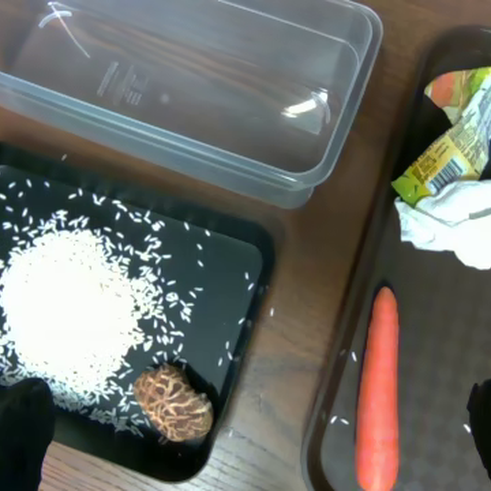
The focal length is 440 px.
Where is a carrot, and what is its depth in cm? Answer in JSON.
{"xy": [378, 389], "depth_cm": 31.4}
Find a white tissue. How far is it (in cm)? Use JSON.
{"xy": [460, 222], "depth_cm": 32.6}
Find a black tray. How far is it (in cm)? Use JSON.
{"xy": [172, 463], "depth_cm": 32.1}
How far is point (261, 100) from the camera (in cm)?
37.9
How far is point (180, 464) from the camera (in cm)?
32.0
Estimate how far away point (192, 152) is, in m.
0.279
